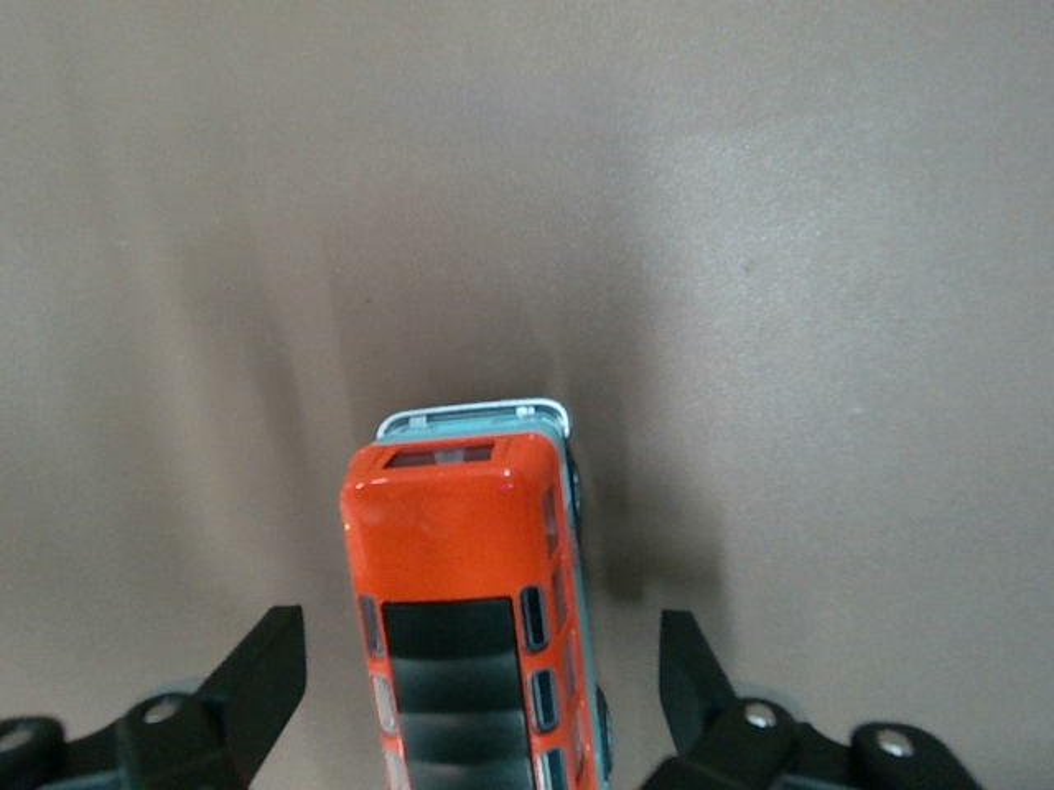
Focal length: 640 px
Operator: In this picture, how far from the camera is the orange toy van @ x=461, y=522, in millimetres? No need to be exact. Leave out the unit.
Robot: 122
